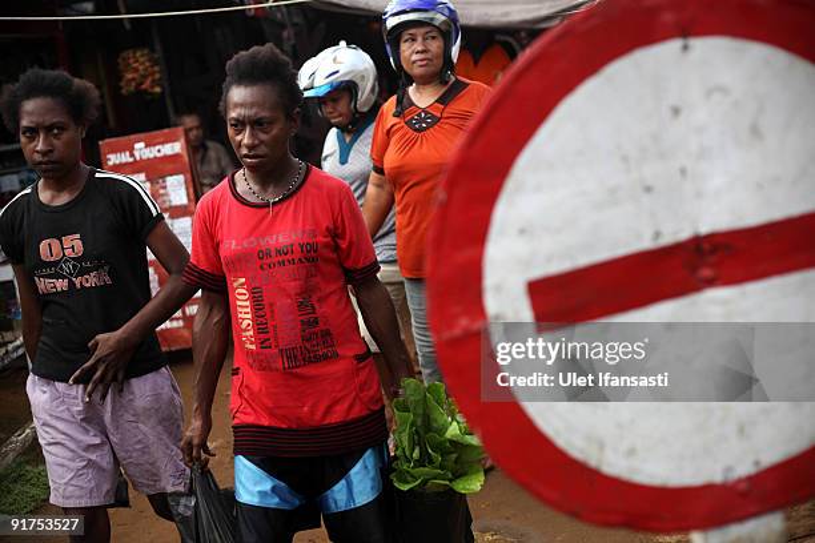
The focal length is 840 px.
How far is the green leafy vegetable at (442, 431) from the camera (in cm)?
257.2
